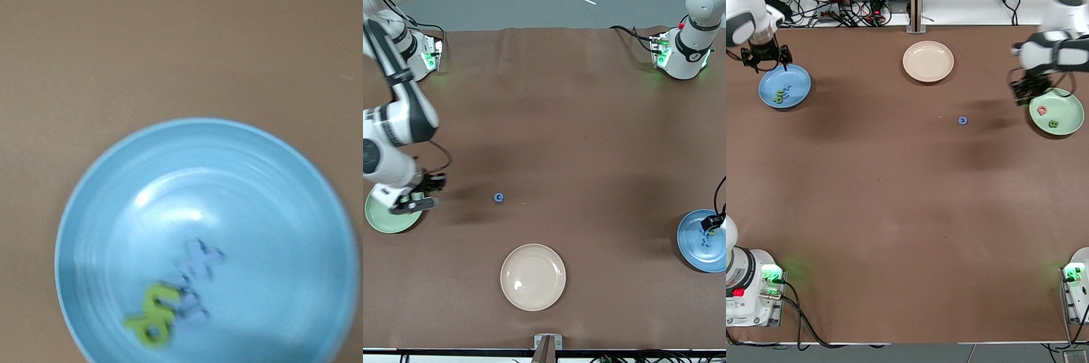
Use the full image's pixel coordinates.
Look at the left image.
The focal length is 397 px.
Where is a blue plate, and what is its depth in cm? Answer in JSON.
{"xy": [274, 191], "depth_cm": 26.3}
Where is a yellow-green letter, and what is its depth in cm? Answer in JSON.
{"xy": [154, 316], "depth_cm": 28.4}
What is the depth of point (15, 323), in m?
0.314
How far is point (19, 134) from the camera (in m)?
0.303
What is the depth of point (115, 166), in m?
0.271
